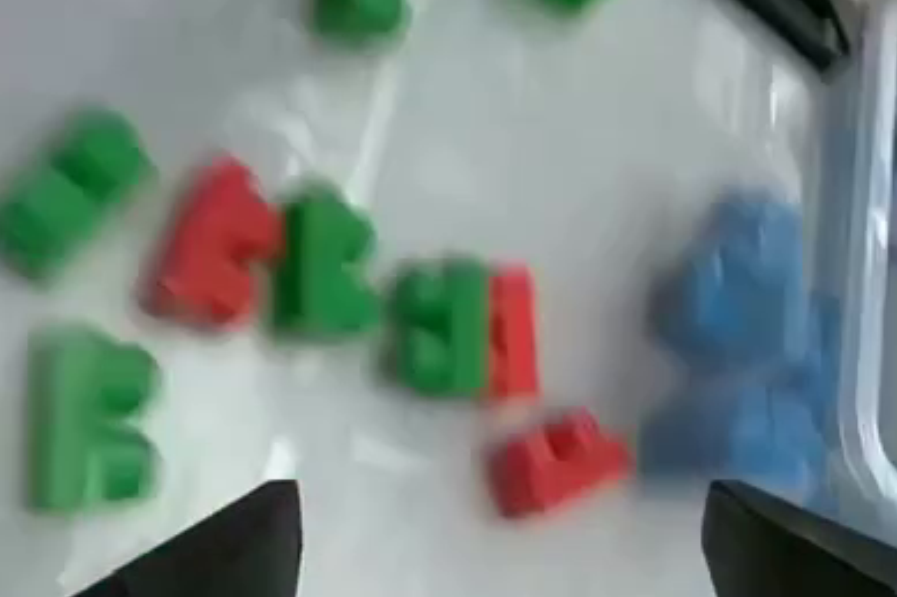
Q: In an upside-down mirrored copy of this picture, flipped only top to bottom, which half holds the two-stud green block at x=61, y=197: left or right?
a: right
b: left
A: b
Q: If a spotlight sweeping sideways lit the two-stud green block at x=61, y=197 first and then the small red block at x=513, y=289, which way was it moving, left or right?
a: left
b: right
A: b
